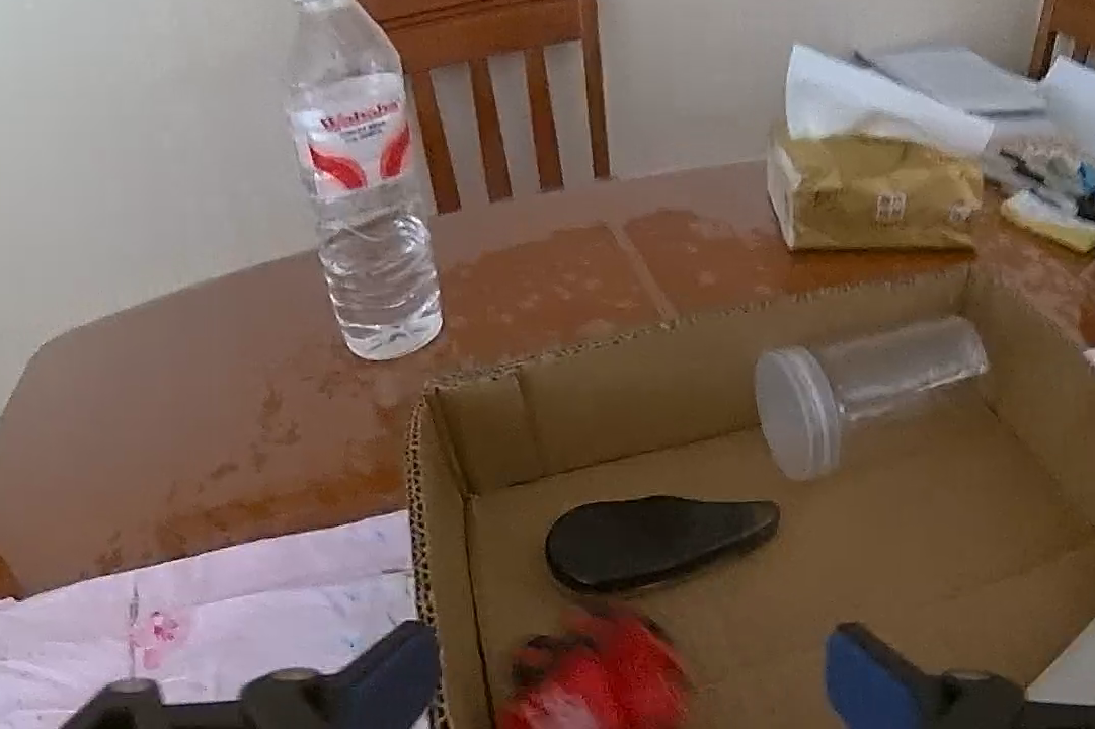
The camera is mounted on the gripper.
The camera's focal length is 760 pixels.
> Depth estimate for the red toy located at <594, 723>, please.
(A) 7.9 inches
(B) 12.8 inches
A
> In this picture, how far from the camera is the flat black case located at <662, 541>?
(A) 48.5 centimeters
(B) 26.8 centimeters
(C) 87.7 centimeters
B
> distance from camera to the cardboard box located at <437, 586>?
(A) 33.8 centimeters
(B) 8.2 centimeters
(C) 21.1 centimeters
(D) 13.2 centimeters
C
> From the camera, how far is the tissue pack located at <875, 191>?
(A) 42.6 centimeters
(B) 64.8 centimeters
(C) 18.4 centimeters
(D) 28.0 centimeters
A
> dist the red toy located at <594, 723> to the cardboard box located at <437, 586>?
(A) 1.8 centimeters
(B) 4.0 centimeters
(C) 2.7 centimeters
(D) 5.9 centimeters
D
